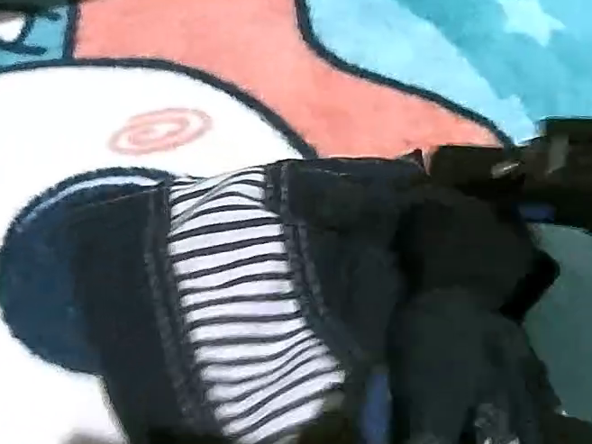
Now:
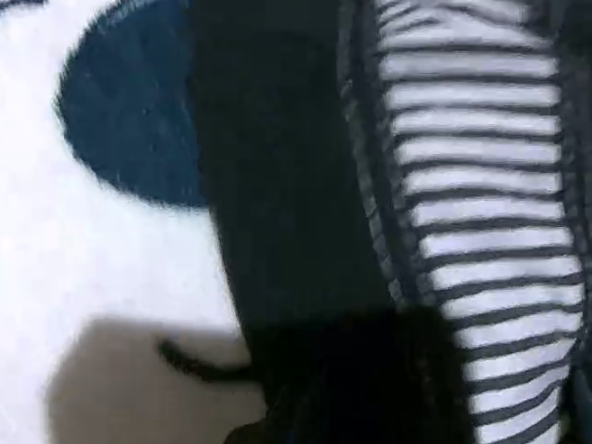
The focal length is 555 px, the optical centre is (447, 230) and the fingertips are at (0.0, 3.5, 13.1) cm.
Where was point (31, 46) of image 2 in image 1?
out of view
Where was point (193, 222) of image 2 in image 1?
[94, 382]
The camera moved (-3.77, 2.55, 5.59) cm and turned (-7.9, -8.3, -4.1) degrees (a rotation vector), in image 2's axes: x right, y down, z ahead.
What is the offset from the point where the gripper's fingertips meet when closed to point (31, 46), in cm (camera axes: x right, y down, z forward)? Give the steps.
Same point in image 1: out of view, so can't triangulate
Depth ~ 13.5 cm
Right of the camera ~ -13.5 cm
Down from the camera ~ -6.0 cm
From the fingertips = (right, down, depth) - fingertips = (-13.5, -6.0, 13.5) - (0.0, 3.5, 13.1) = (-13.5, -9.5, 0.4) cm
Would closing now pinch that exact spot? no
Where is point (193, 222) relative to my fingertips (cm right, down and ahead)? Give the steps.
Same point in image 1: (94, 382)
Lens distortion: too large to triangulate
Depth ~ 13.8 cm
Right of the camera ~ -6.8 cm
Down from the camera ~ -0.2 cm
From the fingertips = (right, down, depth) - fingertips = (-6.8, -0.2, 13.8) - (0.0, 3.5, 13.1) = (-6.8, -3.7, 0.7) cm
Would closing now pinch that exact spot? no
